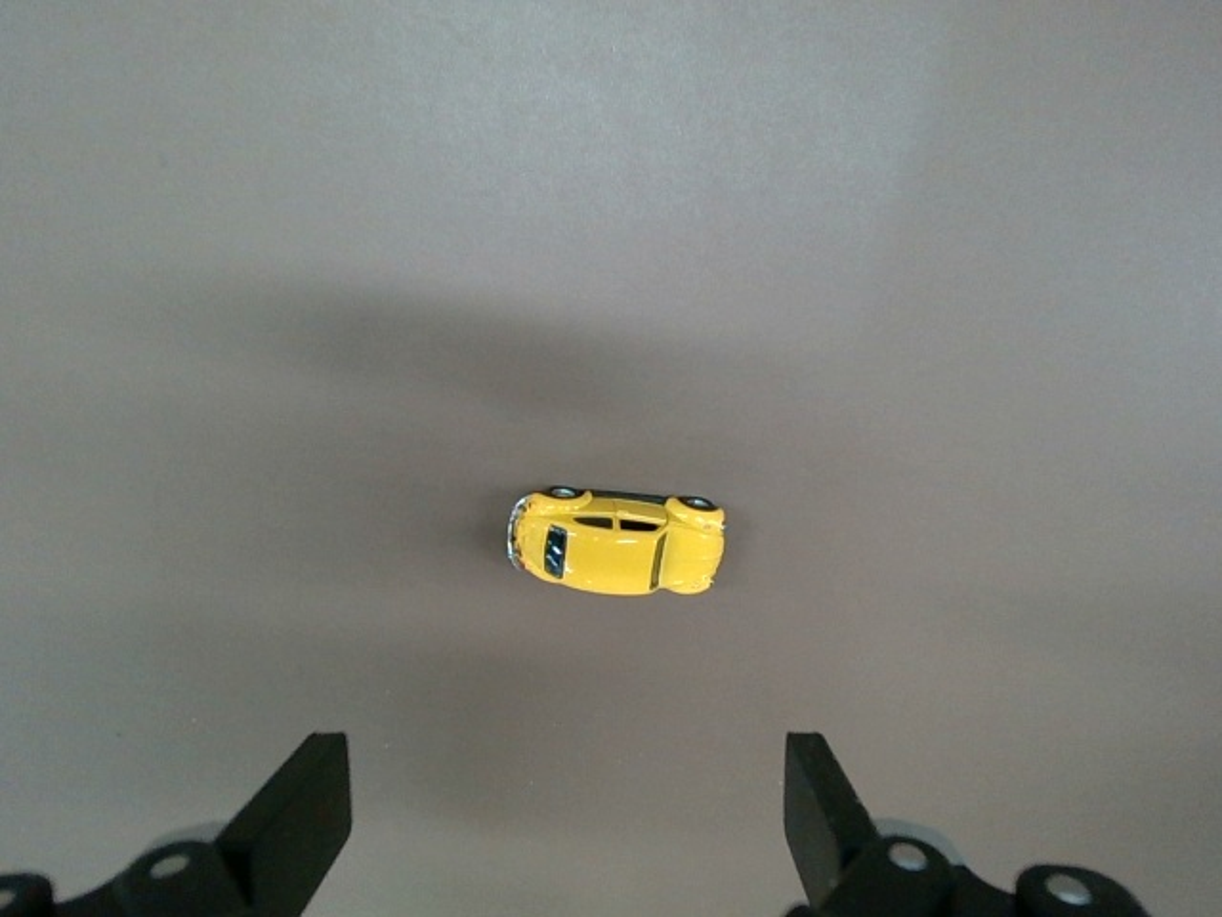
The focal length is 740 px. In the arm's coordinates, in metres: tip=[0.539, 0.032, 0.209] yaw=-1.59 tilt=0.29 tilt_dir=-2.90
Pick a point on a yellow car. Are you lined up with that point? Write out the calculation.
Yellow car: at (613, 543)
Where the gripper would land: (561, 434)
Offset right in the picture ≈ 0.023 m
Offset up in the picture ≈ -0.044 m
Picture right, in the arm's axes = (cos(yaw), sin(yaw)) = (cos(-1.59), sin(-1.59)) = (-0.019, -1.000)
Picture up, in the arm's axes = (-sin(yaw), cos(yaw)) = (1.000, -0.019)
Move = offset right × picture right + offset up × picture up = 0.023 × (-0.019, -1.000) + (-0.044) × (1.000, -0.019) = (-0.044, -0.022) m
Goal = tip + move = (0.539, 0.032) + (-0.044, -0.022) = (0.495, 0.010) m
Distance to move = √((-0.044)² + (-0.022)²) = 0.049 m
Lined up (within 0.02 m)? 0.049 ≥ 0.02, so no
